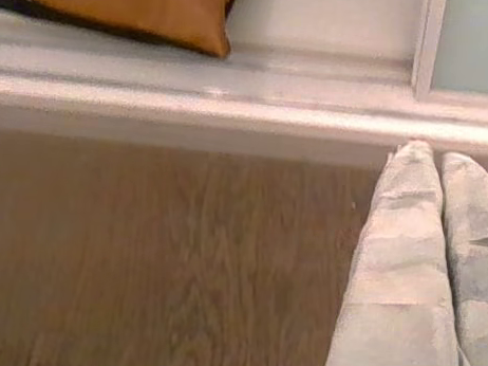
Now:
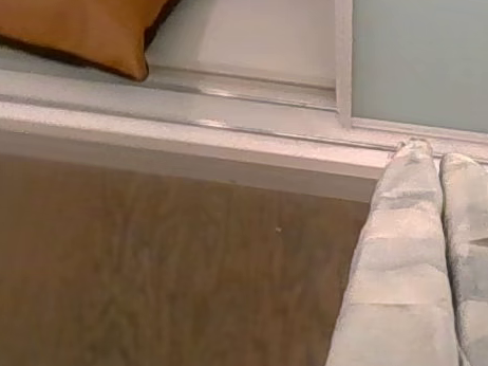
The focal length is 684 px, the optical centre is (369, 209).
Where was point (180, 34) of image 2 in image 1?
[250, 9]
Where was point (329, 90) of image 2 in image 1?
[405, 63]
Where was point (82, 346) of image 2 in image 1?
[168, 327]
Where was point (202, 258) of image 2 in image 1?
[280, 236]
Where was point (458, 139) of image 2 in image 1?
out of view
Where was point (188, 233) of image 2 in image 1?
[264, 211]
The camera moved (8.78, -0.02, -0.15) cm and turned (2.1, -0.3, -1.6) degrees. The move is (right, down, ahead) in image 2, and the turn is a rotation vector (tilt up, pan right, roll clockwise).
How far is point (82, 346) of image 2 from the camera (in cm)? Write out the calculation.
Same point in image 1: (168, 327)
Lens distortion: small
With the camera's turn undone = (168, 327) rotated by (-2.1, 0.3, 1.6) degrees = (167, 347)
Parallax in x = 167 - 82 = 85 px
Pixels from centre = 167 - 369 = -202 px
Depth = (focal length * move right - pixels from centre * move ahead) / parallax = (684 * 8.78 - (-202) * (-0.15)) / 85 = (6005.52 - 30.3) / 85 = 5975.22 / 85 = 70.3 cm
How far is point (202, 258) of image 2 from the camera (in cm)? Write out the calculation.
Same point in image 1: (280, 236)
Lens distortion: small
With the camera's turn undone = (280, 236) rotated by (-2.1, 0.3, 1.6) degrees = (282, 259)
Parallax in x = 282 - 202 = 80 px
Pixels from centre = 282 - 369 = -87 px
Depth = (focal length * move right - pixels from centre * move ahead) / parallax = (684 * 8.78 - (-87) * (-0.15)) / 80 = (6005.52 - 13.05) / 80 = 5992.47 / 80 = 74.9 cm
